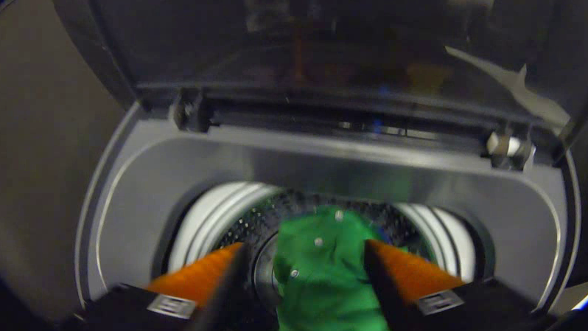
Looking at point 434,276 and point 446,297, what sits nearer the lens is point 446,297.
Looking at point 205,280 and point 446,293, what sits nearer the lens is point 446,293.
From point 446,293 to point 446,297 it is 0.4 centimeters.
